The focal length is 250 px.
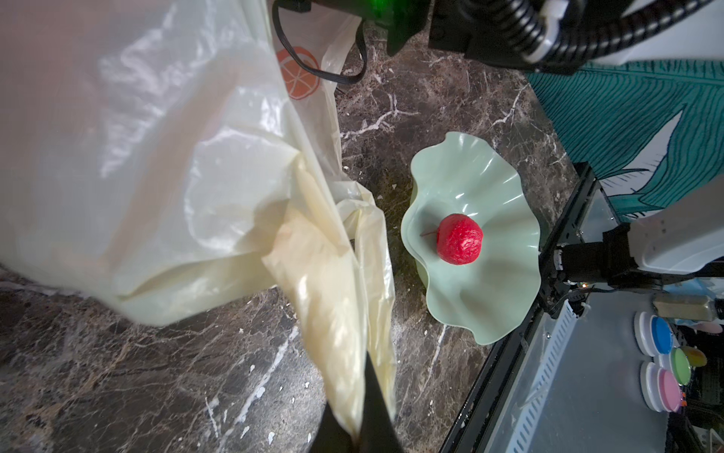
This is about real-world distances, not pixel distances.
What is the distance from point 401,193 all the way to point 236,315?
224mm

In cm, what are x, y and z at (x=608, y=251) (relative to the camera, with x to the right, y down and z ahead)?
(38.4, 4.6, 38.4)

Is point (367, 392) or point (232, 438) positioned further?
point (232, 438)

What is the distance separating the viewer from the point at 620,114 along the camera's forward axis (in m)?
0.532

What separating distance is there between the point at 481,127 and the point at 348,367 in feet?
1.537

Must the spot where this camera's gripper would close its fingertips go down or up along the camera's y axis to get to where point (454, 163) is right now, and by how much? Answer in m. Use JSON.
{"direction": "up", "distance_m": 0.119}

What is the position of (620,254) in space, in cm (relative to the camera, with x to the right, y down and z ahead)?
(38.2, 4.7, 36.5)

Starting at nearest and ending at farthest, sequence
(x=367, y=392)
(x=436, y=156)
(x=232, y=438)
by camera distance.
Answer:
(x=367, y=392) → (x=232, y=438) → (x=436, y=156)

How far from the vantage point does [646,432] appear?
1.641 ft

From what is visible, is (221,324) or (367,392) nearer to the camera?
(367,392)

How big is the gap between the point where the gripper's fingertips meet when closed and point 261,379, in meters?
0.169

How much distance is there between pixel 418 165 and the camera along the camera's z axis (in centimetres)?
27.4

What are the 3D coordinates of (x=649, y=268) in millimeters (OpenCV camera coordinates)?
(382, 59, 328)

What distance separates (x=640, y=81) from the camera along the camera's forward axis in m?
0.488

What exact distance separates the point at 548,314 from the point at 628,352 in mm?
294

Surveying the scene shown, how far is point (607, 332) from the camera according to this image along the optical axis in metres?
0.504

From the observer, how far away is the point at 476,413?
0.322 m

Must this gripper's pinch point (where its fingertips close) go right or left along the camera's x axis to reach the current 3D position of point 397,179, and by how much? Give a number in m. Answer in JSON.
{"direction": "right", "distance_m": 0.055}

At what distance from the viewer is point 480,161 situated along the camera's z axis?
33.7 centimetres

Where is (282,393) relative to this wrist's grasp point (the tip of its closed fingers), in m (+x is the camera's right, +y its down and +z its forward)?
(-0.065, 0.095, 0.131)

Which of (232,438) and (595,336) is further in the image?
(595,336)

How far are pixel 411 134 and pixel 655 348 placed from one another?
2.260ft

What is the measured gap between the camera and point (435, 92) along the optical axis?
1.310ft

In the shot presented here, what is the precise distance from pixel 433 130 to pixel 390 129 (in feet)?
0.262

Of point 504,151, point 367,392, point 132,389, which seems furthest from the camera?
point 504,151

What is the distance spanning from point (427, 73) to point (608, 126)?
46.9 cm

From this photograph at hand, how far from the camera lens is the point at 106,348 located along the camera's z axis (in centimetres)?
18.0
